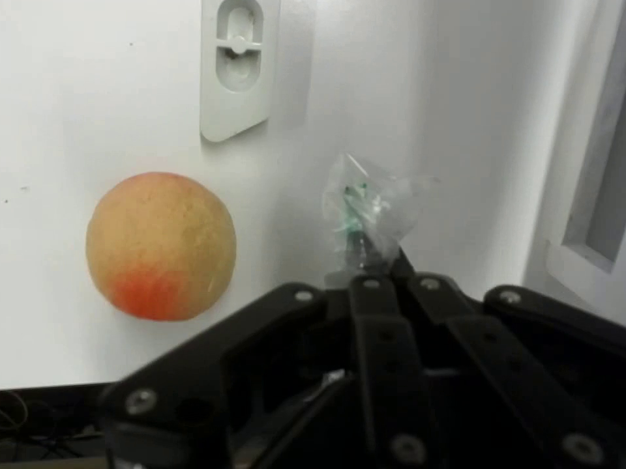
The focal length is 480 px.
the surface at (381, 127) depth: 26 centimeters.
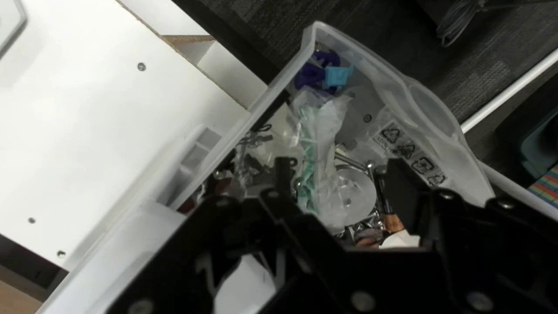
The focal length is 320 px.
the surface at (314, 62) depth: 19 centimeters.
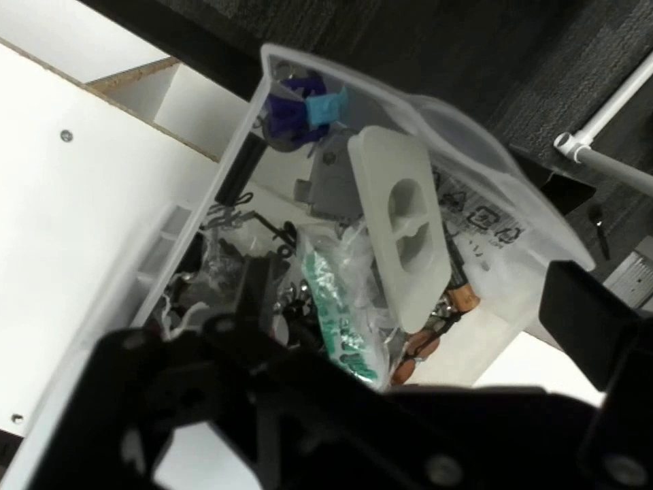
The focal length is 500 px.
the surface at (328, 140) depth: 21 centimeters.
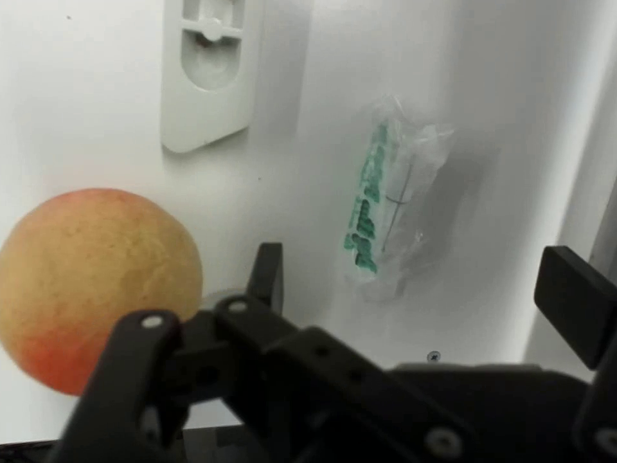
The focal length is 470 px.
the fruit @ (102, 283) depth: 15 centimeters.
